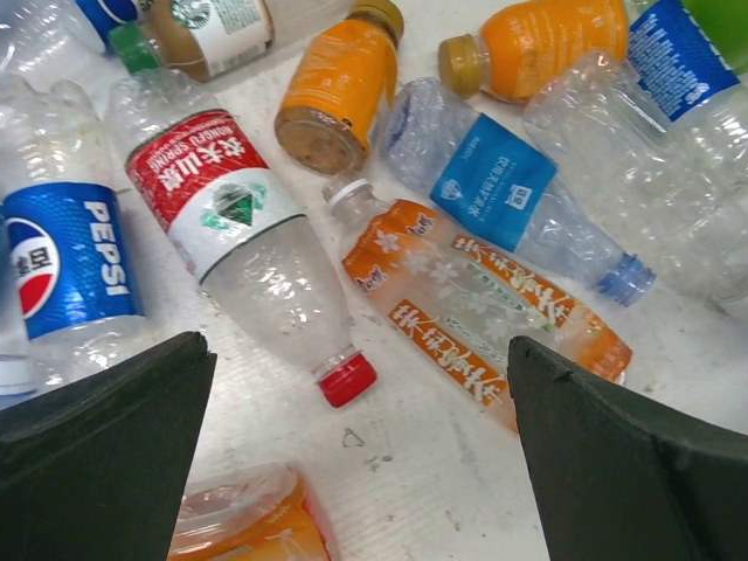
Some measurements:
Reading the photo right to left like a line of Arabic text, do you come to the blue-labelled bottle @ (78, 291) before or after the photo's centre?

after

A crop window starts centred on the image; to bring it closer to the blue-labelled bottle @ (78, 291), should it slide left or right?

left

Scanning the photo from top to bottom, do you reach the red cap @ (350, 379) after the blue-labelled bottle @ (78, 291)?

yes

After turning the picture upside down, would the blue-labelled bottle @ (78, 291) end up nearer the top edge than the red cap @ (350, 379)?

no

